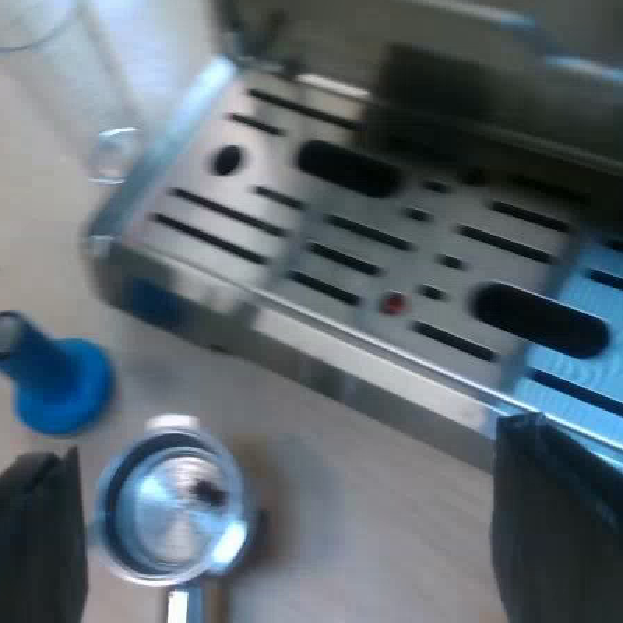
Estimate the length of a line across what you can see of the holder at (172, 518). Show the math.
Physical span ≈ 5.9 cm
Edges: (124, 579), (235, 461)
Span in pixels = √((235 − 124)² + (579 − 461)²) = 162 px
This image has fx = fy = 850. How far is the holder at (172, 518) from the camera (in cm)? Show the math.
Depth = focal length × physical span / span in pixels = 850 × 5.9 / 162 = 31.0 cm
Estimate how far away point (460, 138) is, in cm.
37.8
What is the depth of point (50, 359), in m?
0.393
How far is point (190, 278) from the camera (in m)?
0.382
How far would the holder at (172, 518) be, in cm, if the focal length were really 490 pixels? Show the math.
Depth = focal length × physical span / span in pixels = 490 × 5.9 / 162 = 17.8 cm
